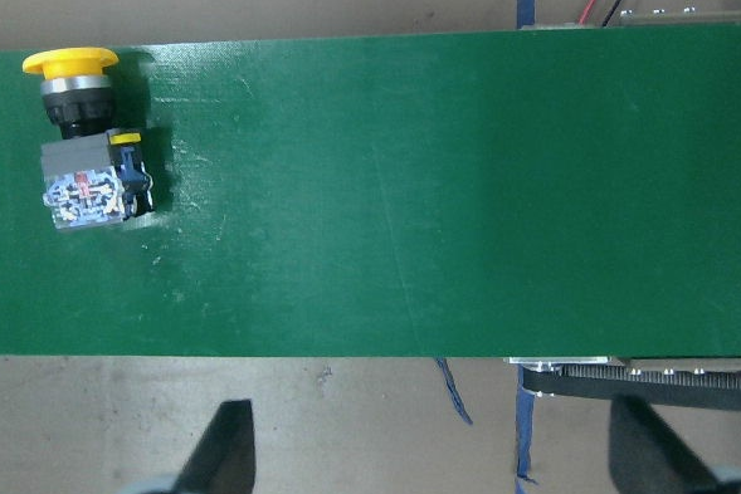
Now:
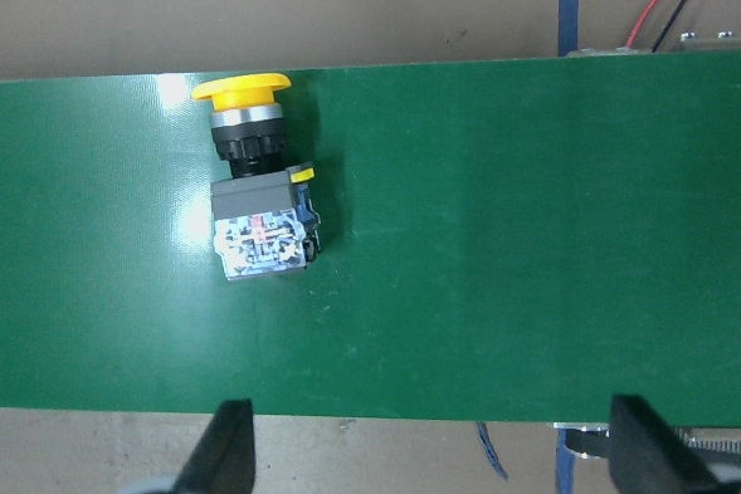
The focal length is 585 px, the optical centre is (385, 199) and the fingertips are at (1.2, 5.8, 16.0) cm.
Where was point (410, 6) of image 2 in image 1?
out of view
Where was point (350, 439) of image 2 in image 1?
[327, 391]
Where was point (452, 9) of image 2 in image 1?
out of view
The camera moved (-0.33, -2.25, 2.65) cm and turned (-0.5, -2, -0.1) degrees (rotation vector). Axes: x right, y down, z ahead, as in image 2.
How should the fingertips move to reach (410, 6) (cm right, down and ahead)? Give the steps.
Same point in image 1: out of view, so can't triangulate
Depth by eye ≈ 32.0 cm
Right of the camera = (x − centre x) × depth ÷ focal length = (410 − 385) × 32.0 ÷ 585 = 1.4 cm
Down from the camera = (y − centre y) × depth ÷ focal length = (6 − 199) × 32.0 ÷ 585 = -10.6 cm
Offset = (right, down, depth) − fingertips = (1.4, -10.6, 32.0) − (1.2, 5.8, 16.0) = (0.2, -16.4, 16.0) cm
Is that point where the fingertips would close? no
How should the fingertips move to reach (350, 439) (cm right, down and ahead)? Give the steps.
Same point in image 1: (327, 391)
Lens distortion: small
With the camera's turn undone = (327, 391) rotated by (0.5, 2, 0.1) degrees = (347, 385)
Parallax in y = 385 − 439 = -54 px
Pixels from centre = 385 − 199 = 186 px
Depth = (focal length × move down − pixels from centre × move ahead) ÷ parallax = (585 × (-2.25) − 186 × 2.65) ÷ (-54) = (-1316.25 − 492.9) ÷ (-54) = -1809.15 ÷ (-54) = 33.5 cm
Right of the camera = (x − centre x) × depth ÷ focal length = (350 − 385) × 33.5 ÷ 585 = -2.0 cm
Down from the camera = (y − centre y) × depth ÷ focal length = (439 − 199) × 33.5 ÷ 585 = 13.7 cm
Offset = (right, down, depth) − fingertips = (-2.0, 13.7, 33.5) − (1.2, 5.8, 16.0) = (-3.2, 7.9, 17.5) cm
Is that point where the fingertips would close? no
